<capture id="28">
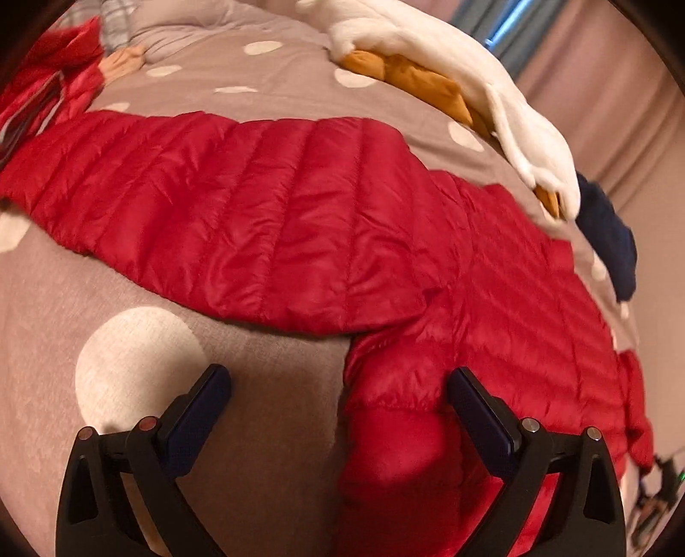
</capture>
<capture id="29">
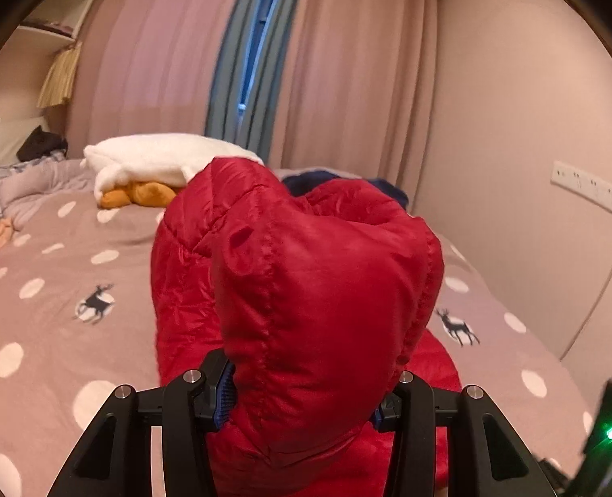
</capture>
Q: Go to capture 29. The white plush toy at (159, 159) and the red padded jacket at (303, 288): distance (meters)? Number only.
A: 0.638
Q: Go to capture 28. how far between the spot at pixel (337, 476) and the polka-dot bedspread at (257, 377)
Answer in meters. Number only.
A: 0.057
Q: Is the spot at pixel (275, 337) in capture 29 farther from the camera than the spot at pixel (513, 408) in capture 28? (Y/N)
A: N
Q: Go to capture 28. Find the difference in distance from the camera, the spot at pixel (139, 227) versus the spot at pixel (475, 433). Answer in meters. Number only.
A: 0.022
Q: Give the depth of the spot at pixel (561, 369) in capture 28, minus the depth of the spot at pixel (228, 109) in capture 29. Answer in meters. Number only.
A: -0.945
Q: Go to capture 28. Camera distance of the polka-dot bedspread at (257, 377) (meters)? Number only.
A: 0.106
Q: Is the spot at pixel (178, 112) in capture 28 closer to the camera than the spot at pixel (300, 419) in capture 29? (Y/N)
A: N
